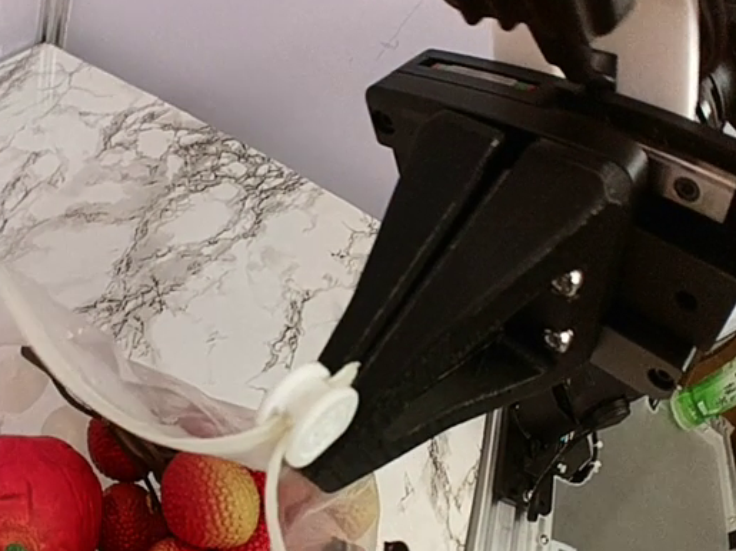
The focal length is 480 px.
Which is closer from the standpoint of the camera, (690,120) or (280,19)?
(690,120)

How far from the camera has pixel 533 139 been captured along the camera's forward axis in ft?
0.292

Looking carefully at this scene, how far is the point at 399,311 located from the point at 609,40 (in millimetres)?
73

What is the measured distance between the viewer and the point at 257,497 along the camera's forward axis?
0.488 feet

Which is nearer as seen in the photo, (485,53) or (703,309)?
(703,309)

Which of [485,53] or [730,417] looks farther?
[730,417]

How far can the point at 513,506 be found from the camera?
39.9cm

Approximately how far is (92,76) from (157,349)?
0.395 meters

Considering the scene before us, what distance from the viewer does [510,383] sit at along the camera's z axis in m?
0.108

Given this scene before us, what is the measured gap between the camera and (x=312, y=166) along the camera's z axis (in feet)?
1.927

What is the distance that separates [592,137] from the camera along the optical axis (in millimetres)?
84

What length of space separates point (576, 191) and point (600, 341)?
0.054m

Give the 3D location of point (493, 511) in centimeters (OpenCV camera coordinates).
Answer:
(11.4, 21.0, 38.7)

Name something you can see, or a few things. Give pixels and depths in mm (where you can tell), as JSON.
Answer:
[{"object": "red tomato", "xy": [22, 516]}, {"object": "green bottle", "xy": [732, 384], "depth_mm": 545}]

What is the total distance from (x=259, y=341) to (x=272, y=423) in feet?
1.074

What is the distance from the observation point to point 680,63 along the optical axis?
7.8cm

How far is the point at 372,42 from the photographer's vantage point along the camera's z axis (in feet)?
1.567

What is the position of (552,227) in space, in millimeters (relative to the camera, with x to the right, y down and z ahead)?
(31, -8, 78)
